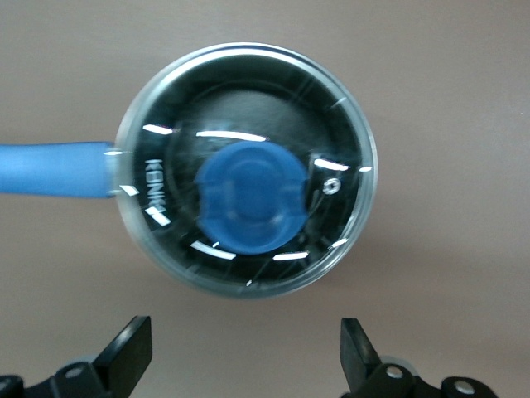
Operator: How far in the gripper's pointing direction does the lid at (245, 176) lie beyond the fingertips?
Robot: 1.6 centimeters
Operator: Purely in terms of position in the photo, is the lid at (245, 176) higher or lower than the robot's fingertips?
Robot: higher
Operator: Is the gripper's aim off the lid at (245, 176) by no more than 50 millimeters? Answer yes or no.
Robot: no
